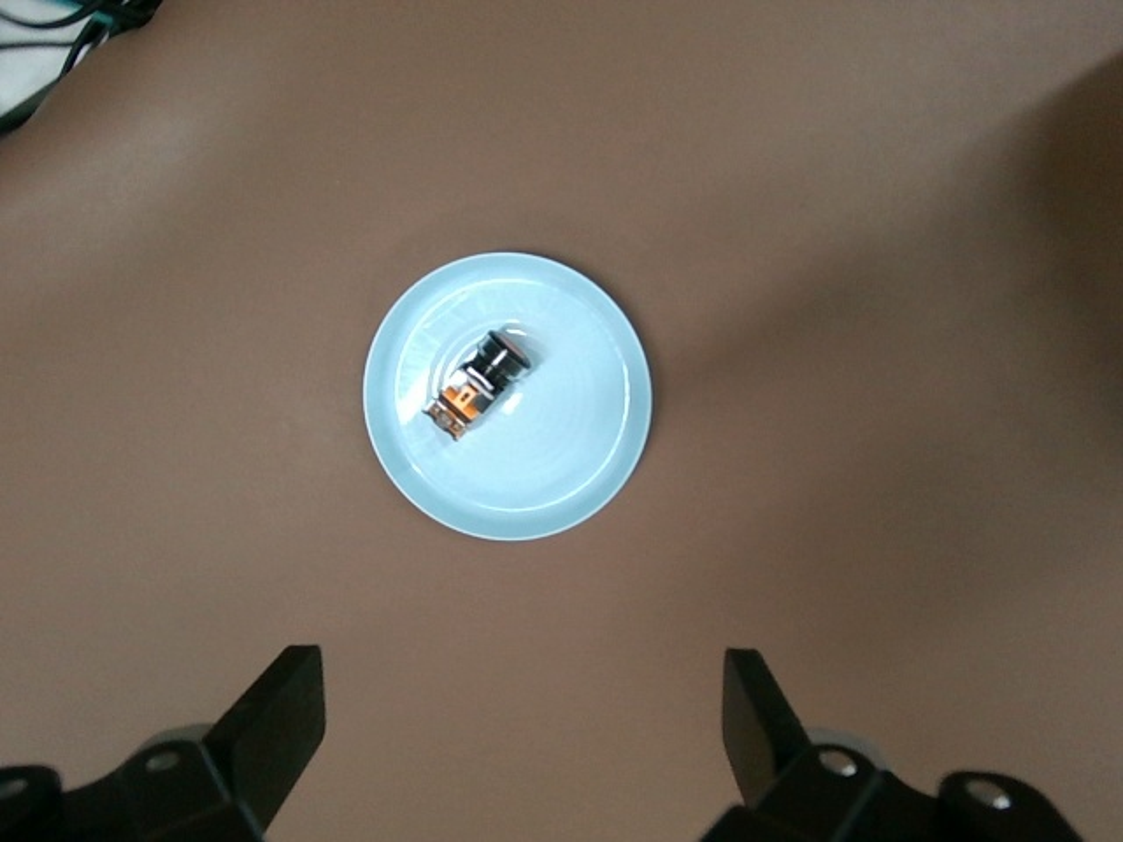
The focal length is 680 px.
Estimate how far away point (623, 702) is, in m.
0.485
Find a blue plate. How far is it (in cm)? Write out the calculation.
Position in the image: (555, 448)
Endpoints: (364, 396), (651, 396)
Apparent size = 651 - 364 = 287 px
True size ~ 18.5 cm
Distance = focal length * true size / apparent size = 680 * 18.5 / 287 = 43.8 cm
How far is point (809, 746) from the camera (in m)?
0.112
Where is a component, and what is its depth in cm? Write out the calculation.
Position in the image: (474, 386)
Endpoints: (436, 424), (513, 345)
Apparent size = sqrt((513 - 436)**2 + (424 - 345)**2) = 110 px
True size ~ 6.8 cm
Distance = focal length * true size / apparent size = 680 * 6.8 / 110 = 42.0 cm
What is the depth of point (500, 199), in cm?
42.9
